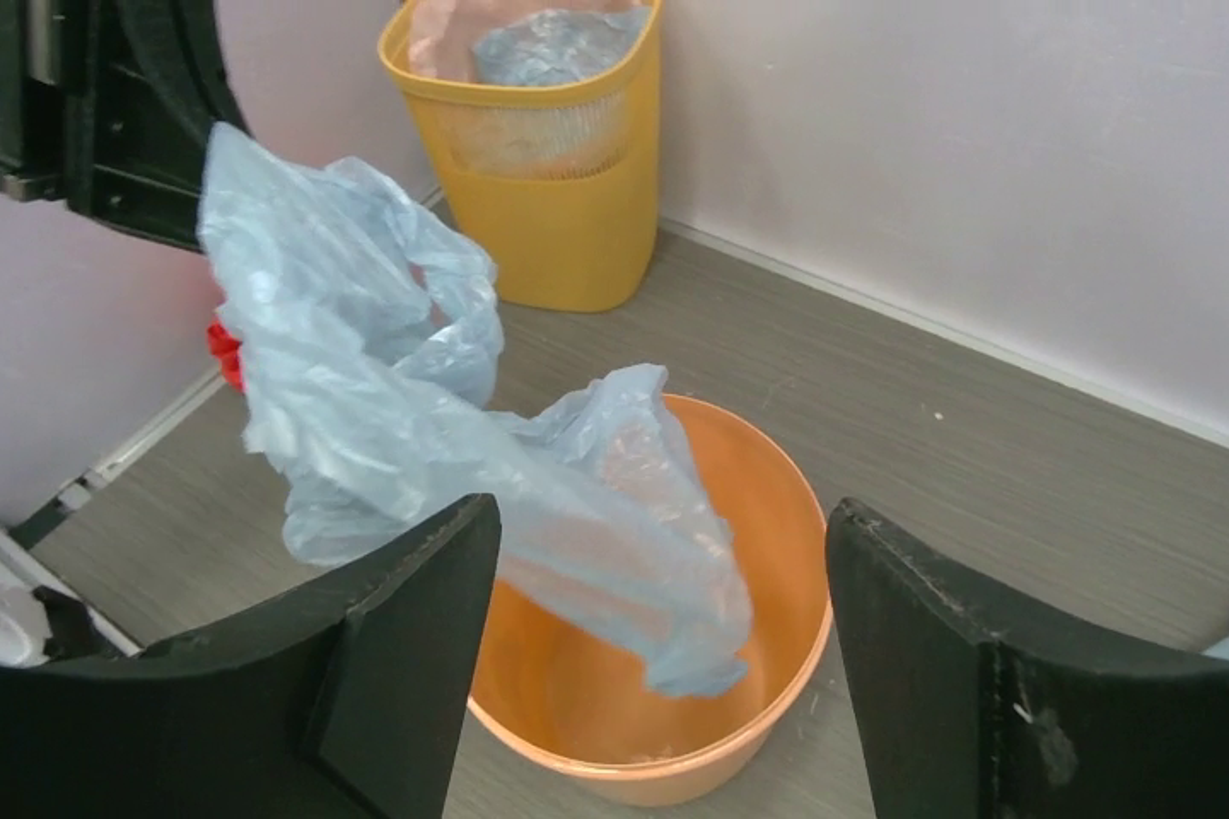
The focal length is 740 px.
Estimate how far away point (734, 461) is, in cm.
50.6
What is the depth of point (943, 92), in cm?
66.7
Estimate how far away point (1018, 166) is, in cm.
67.8
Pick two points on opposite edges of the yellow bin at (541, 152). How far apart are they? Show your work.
Actual size ≈ 22.9 cm
Edge pixels: (431, 156), (658, 156)
Size in the image = 658 - 431 = 227 px
